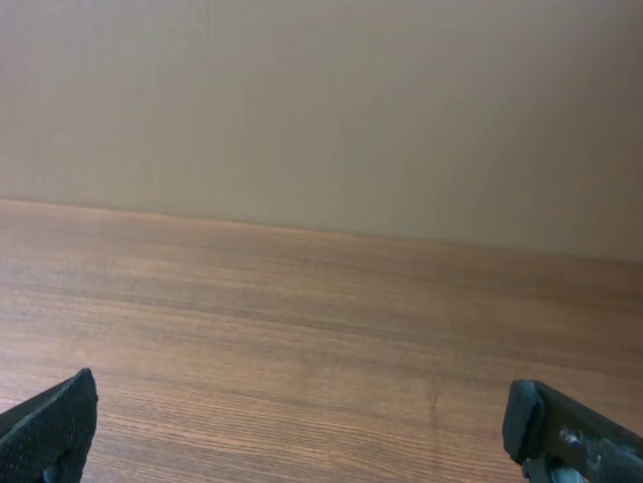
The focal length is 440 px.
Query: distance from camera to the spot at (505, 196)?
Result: 60.0 centimeters
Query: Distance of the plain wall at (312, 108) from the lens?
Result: 57.4 centimeters
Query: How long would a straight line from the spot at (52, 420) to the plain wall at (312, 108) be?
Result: 54.1 centimeters
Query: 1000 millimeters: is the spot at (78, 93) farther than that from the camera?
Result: No
